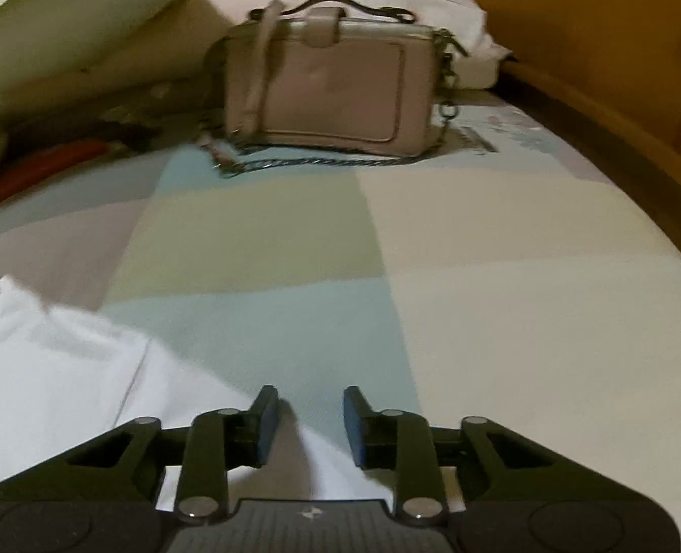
Q1. How far is the pastel patchwork bedspread near (478, 276) from where the picture was taken?
A) 5.2cm
B) 10.6cm
C) 21.5cm
D) 2.6cm
A1. C

Q2. Check whether the distance from the camera to the surface at (176, 298) exceeds 40cm.
A) No
B) Yes
A2. A

Q3. As seen in the photo, which lies farther from the camera: the surface at (206, 68) or the surface at (332, 176)?
A) the surface at (332, 176)
B) the surface at (206, 68)
A3. B

Q4. From the camera, how far is the beige leather handbag near (335, 93)?
A) 18.5cm
B) 54.0cm
C) 10.8cm
D) 31.6cm
A4. D

Q5. What's the depth of the surface at (240, 492) in this frame?
A) 7.5cm
B) 4.7cm
C) 12.1cm
A5. C

Q6. How much farther from the camera is the surface at (155, 8) than the surface at (426, 426)?
A) 21.2cm
B) 36.7cm
A6. A

